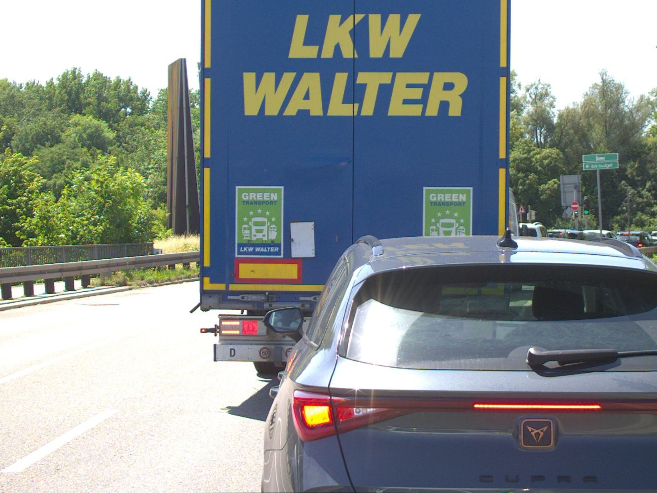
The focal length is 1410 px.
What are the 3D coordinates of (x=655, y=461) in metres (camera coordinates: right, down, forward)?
(0.97, 0.63, 4.20)

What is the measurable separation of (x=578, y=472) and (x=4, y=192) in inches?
1675

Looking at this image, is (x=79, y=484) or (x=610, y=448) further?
(x=79, y=484)

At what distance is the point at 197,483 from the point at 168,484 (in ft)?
0.57

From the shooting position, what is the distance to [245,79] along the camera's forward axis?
38.0 ft

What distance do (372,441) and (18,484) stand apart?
453 cm

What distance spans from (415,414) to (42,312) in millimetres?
21688

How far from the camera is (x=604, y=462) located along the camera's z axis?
4215 millimetres

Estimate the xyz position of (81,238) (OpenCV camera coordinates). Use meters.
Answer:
(-7.63, -0.26, 43.36)

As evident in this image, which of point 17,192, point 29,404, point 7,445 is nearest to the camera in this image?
point 7,445

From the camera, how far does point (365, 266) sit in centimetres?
532

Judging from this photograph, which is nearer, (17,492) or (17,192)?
(17,492)

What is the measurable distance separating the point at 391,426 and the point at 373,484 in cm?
20

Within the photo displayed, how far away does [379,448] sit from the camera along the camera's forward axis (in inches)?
168

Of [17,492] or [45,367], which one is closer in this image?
[17,492]

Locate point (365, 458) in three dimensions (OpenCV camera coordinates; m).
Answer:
(0.11, 0.63, 4.24)

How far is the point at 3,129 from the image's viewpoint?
158ft

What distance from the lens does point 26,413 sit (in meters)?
11.5

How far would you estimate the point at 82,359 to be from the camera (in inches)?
633

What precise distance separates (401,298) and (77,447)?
5496 mm

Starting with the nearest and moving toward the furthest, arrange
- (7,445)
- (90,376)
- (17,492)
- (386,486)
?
(386,486) < (17,492) < (7,445) < (90,376)

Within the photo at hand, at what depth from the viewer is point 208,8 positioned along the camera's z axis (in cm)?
1155

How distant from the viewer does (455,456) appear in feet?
13.8
